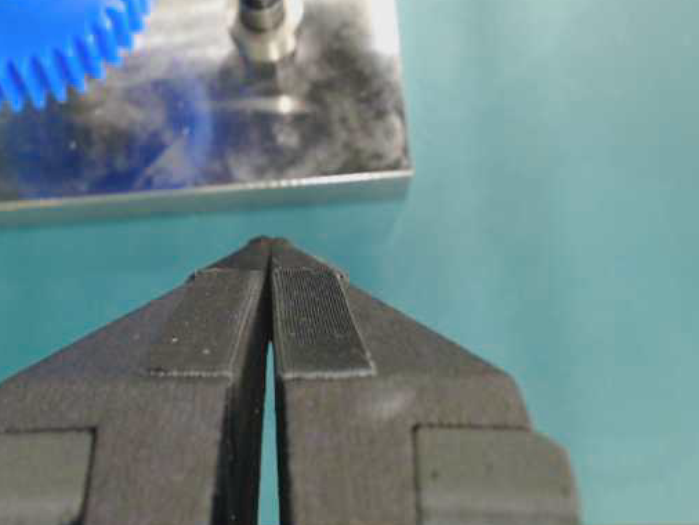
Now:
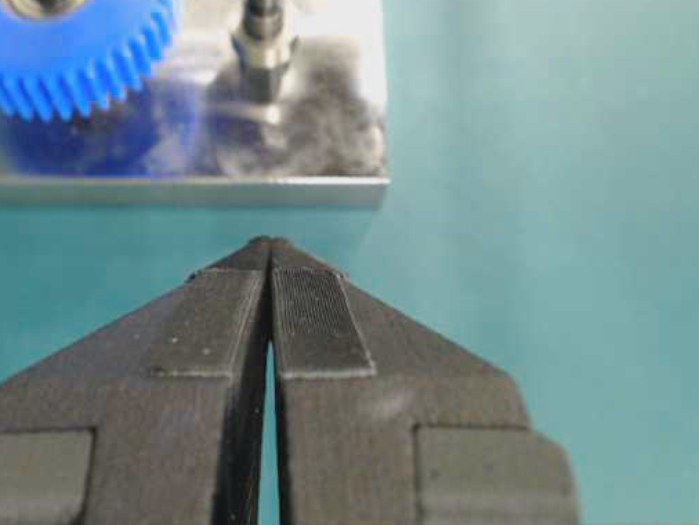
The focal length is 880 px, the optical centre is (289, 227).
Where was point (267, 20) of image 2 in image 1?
[266, 11]
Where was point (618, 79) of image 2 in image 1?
[656, 34]
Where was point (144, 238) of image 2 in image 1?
[157, 251]
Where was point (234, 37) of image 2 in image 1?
[232, 32]
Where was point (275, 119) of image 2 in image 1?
[285, 114]
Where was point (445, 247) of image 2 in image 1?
[478, 237]
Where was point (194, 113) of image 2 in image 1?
[198, 115]
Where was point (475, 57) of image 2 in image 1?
[498, 22]
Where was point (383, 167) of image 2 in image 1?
[405, 158]
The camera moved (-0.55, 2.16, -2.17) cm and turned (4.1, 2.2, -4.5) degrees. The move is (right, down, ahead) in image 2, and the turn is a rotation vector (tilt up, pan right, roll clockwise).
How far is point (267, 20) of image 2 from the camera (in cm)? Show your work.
Match in image 1: (266, 11)
Lens distortion: small
Without the rotation = (266, 11) rotated by (-4.1, -2.2, 4.5) degrees = (247, 74)
Parallax in y = 74 − 20 = 54 px
Pixels from centre = 74 − 227 = -153 px
Depth = (focal length × move down − pixels from centre × move ahead) / parallax = (880 × 2.16 − (-153) × (-2.17)) / 54 = (1900.8 − 332.01) / 54 = 1568.79 / 54 = 29.1 cm
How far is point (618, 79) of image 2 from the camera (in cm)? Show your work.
Match in image 1: (656, 34)
Lens distortion: small
Without the rotation = (656, 34) rotated by (-4.1, -2.2, 4.5) degrees = (624, 129)
Parallax in y = 129 − 79 = 50 px
Pixels from centre = 129 − 227 = -98 px
Depth = (focal length × move down − pixels from centre × move ahead) / parallax = (880 × 2.16 − (-98) × (-2.17)) / 50 = (1900.8 − 212.66) / 50 = 1688.14 / 50 = 33.8 cm
